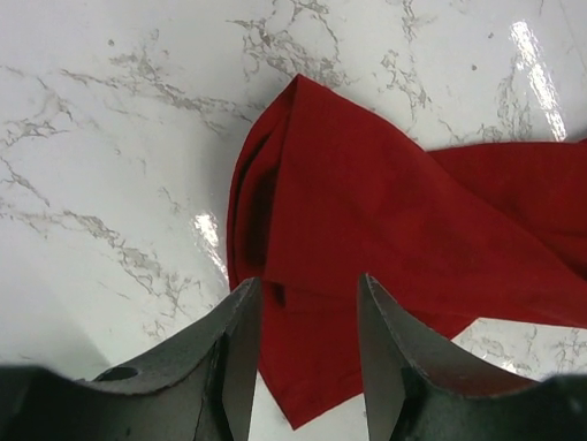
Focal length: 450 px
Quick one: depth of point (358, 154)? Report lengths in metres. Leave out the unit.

0.257

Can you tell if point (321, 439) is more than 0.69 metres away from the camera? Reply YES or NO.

NO

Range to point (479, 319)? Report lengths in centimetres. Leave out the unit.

32.3

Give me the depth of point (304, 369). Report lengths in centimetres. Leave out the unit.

31.1

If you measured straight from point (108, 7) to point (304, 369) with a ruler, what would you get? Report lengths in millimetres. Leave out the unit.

256

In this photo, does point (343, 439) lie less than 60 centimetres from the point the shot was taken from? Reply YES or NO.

YES

